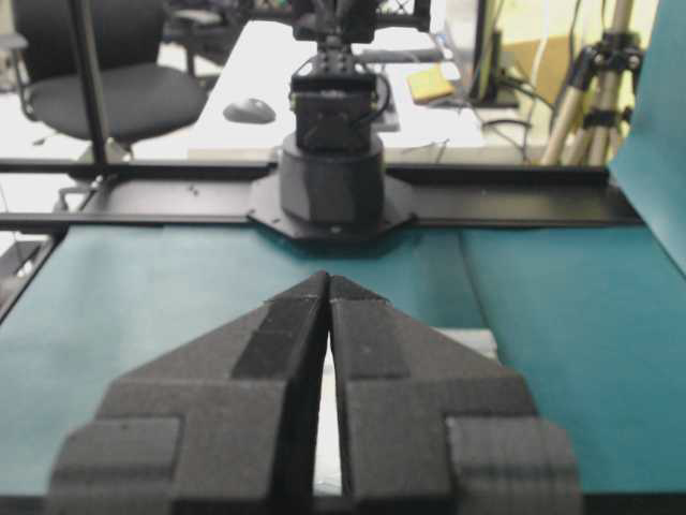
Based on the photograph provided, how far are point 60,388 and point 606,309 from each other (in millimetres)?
477

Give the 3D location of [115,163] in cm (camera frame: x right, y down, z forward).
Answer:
(-27.4, -12.7, 85.6)

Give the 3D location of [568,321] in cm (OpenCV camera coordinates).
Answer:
(20.7, 4.9, 62.7)

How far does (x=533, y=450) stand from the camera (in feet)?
0.252

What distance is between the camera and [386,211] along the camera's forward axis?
2.486 feet

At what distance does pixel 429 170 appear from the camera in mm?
873

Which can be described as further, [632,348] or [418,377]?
[632,348]

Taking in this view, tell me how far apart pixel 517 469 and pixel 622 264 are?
69.3 cm

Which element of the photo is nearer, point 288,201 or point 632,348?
point 632,348

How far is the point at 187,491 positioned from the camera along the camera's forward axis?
7.9 centimetres

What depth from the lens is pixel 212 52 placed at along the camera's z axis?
274.6 cm

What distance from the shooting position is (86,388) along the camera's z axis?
544mm

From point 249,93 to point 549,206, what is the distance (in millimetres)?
592

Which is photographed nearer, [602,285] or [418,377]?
[418,377]

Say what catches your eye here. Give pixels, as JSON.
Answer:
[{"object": "tripod", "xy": [595, 75]}, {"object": "chair", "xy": [108, 87]}]

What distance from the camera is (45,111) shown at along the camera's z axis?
196.7cm

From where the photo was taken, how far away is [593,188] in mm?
870

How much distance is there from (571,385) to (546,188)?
37.4 cm
